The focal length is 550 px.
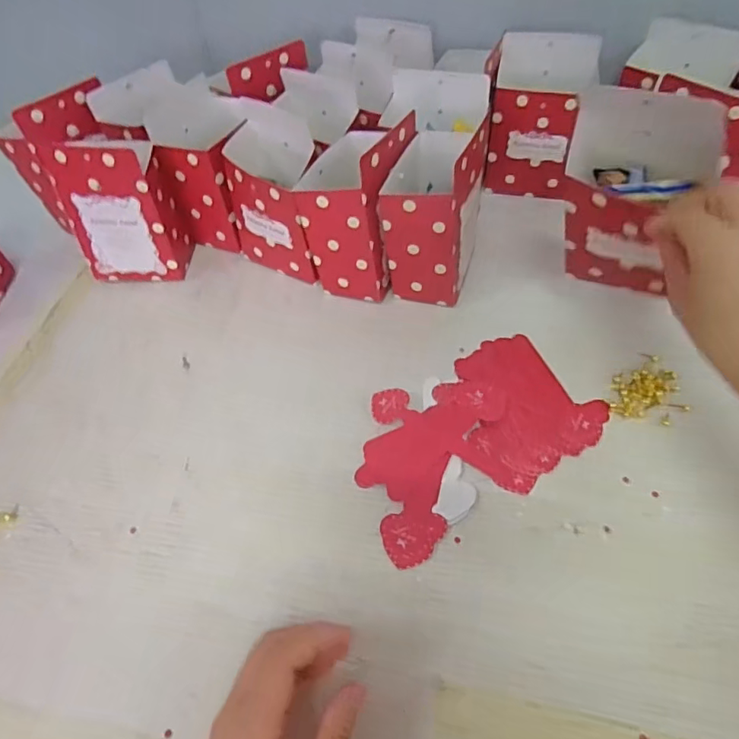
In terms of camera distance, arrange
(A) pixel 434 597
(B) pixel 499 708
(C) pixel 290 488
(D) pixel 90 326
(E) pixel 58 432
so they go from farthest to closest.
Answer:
(D) pixel 90 326
(E) pixel 58 432
(C) pixel 290 488
(A) pixel 434 597
(B) pixel 499 708

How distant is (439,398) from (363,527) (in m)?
0.13

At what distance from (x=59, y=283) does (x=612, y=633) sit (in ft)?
2.00

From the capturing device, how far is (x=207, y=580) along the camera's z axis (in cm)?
38.9

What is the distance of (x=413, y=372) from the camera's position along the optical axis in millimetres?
483

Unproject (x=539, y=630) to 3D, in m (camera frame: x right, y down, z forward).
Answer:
(0.109, 0.168, 0.351)

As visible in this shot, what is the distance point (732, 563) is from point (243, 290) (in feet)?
1.55

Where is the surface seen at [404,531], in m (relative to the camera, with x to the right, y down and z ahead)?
(0.025, 0.117, 0.393)

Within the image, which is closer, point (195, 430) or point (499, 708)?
point (499, 708)

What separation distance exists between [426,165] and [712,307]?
306 mm

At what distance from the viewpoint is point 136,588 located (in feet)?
1.28

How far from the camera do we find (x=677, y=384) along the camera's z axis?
0.45 meters

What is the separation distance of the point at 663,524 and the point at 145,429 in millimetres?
414

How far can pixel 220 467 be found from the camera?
1.463 feet

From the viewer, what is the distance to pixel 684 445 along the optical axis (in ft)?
1.38

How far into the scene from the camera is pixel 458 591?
1.209 feet

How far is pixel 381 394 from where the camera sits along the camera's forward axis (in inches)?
18.07

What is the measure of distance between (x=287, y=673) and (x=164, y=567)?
16.0cm

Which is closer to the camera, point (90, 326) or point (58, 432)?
point (58, 432)

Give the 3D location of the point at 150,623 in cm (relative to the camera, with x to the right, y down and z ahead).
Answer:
(-14.9, 17.3, 37.2)

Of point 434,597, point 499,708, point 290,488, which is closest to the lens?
point 499,708

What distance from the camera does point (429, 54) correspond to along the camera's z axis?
589 mm
